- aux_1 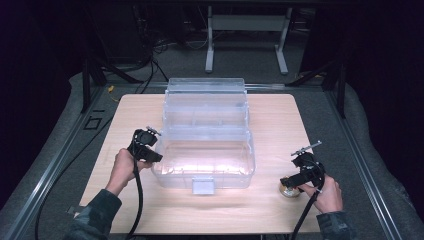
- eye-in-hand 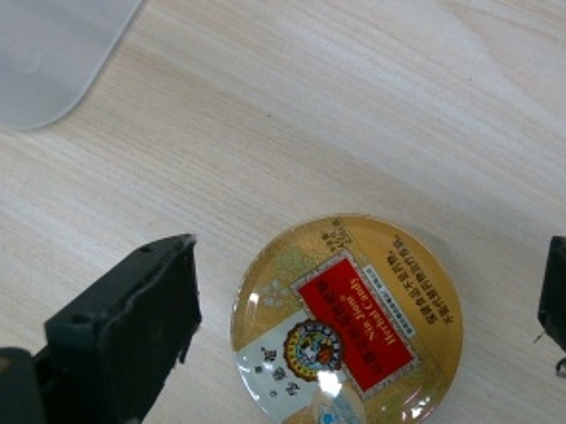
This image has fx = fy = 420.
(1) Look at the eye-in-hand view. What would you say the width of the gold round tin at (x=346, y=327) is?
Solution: 0.071m
